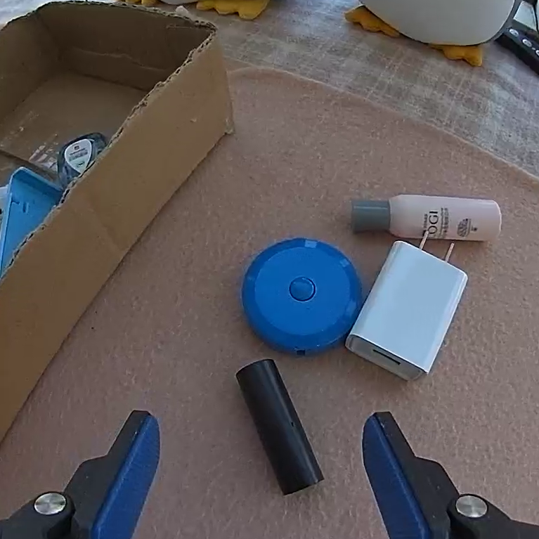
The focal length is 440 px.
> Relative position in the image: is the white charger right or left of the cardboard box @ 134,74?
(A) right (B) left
(A) right
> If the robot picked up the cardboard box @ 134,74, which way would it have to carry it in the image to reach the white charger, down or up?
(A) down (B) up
(A) down
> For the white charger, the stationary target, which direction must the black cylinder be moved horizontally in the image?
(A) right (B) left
(A) right
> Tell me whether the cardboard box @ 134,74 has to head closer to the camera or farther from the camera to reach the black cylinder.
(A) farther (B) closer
(B) closer
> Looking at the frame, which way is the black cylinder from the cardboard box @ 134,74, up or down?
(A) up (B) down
(B) down
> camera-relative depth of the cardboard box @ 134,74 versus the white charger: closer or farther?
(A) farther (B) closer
(A) farther
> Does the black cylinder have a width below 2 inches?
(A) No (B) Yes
(B) Yes
